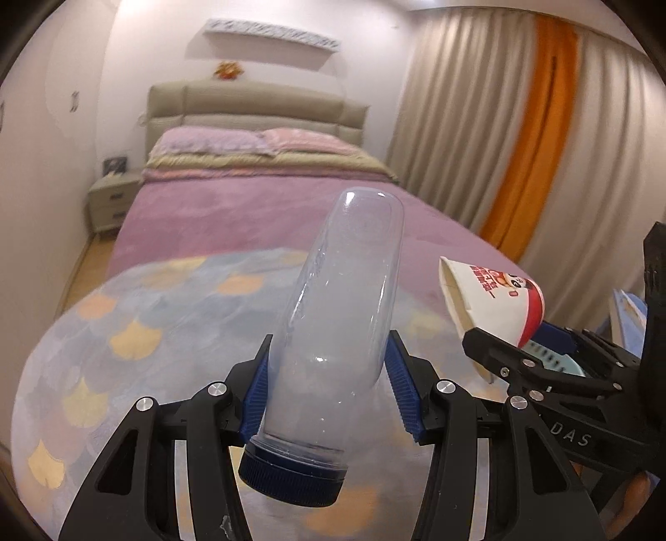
How far does the spot at (x=503, y=393) lie from the point of view of this shot (mm)? Just the number.
243
distance from the spot at (x=161, y=196) to the spot at (x=326, y=131) (mm)? Just the number.
1543
Report the depth value at the spot at (x=378, y=168). In mm, please. Just the number.
1768
Report the depth value at the spot at (x=497, y=256). In mm, please. Just the number.
1131
